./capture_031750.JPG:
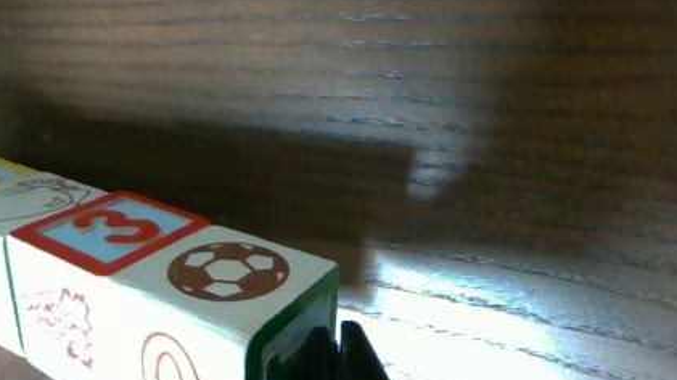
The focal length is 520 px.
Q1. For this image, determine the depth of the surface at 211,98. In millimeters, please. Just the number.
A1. 121

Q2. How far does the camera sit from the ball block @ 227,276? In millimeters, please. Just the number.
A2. 93

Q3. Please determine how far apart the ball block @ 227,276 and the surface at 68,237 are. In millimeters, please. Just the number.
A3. 36

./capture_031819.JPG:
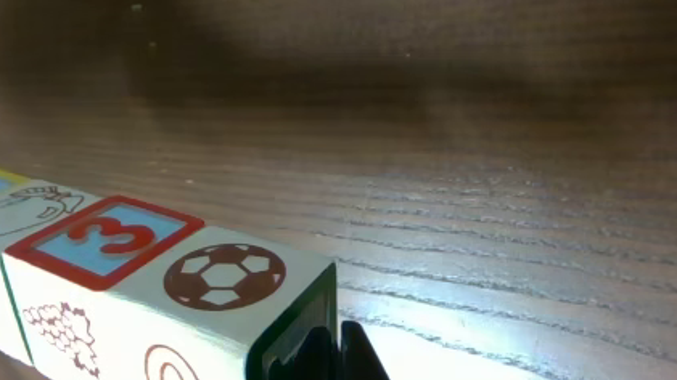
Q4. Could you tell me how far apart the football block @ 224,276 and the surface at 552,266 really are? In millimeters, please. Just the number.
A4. 104

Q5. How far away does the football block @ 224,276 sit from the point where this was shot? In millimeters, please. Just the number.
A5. 98

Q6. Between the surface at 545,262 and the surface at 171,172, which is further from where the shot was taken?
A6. surface at 171,172

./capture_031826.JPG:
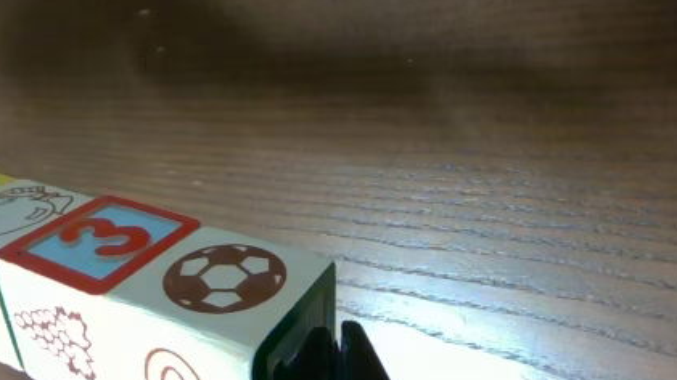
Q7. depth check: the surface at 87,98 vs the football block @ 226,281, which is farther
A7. surface at 87,98

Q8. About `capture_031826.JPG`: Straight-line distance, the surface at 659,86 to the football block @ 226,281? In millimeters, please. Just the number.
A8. 131

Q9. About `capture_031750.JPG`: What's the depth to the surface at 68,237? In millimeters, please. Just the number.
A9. 103

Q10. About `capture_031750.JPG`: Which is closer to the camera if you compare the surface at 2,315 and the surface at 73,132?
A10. surface at 2,315

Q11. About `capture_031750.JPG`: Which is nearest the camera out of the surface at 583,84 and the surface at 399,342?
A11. surface at 583,84

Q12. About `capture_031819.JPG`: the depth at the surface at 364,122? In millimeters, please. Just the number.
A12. 176

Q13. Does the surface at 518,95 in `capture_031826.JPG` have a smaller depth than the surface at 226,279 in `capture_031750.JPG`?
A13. nope

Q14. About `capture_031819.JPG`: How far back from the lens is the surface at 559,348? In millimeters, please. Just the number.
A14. 159

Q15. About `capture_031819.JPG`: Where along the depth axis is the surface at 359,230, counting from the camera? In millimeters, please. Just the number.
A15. 180

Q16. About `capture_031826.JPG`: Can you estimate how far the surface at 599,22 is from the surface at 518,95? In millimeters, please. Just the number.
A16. 30

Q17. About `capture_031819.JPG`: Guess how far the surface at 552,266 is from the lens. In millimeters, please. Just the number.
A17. 158

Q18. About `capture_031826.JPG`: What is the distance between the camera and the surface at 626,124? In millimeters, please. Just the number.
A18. 152

